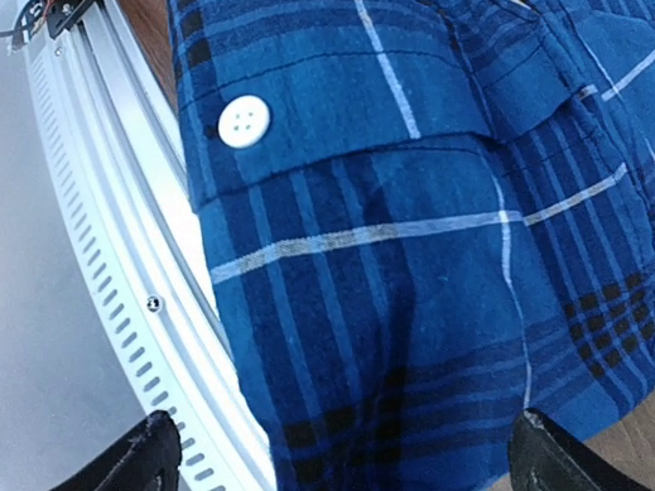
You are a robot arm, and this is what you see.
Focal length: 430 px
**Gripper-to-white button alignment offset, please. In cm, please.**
Left 2.3 centimeters, then up 6.7 centimeters

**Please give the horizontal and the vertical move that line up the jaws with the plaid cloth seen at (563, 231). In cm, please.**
Right 8.6 centimeters, then up 2.0 centimeters

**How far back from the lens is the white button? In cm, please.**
~9.3 centimeters

